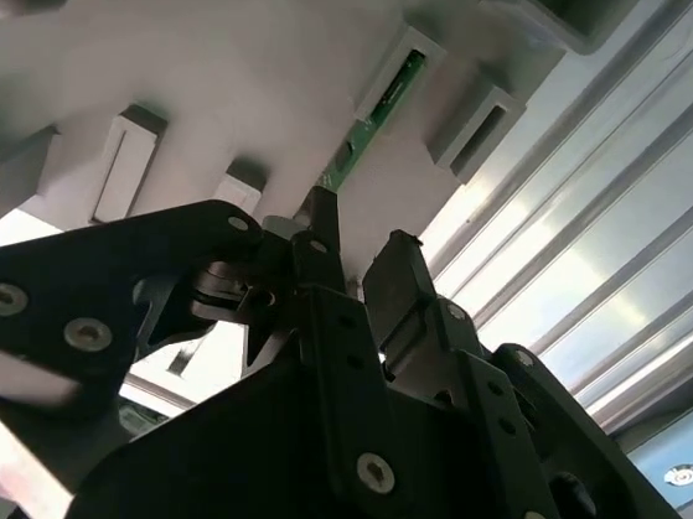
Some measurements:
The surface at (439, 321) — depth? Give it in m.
Around 0.119 m.
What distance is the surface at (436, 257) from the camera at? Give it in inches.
I'd say 9.6 in.
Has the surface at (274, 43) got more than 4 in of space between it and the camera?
Yes
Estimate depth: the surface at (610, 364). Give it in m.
The depth is 0.279 m.
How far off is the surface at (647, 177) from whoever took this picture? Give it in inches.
Approximately 8.7 in.
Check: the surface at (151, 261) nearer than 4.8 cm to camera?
No
